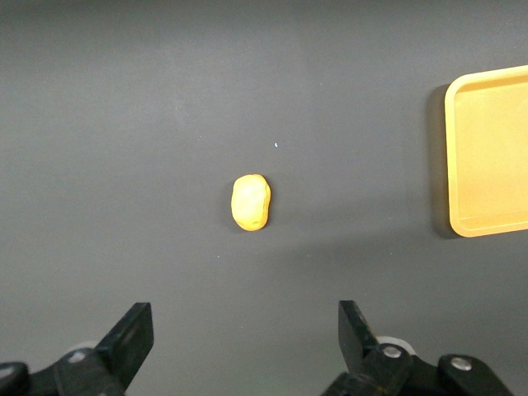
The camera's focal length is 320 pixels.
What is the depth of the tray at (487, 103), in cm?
52.0
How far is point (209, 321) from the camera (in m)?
0.60
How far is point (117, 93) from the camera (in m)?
0.52
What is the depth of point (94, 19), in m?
0.50
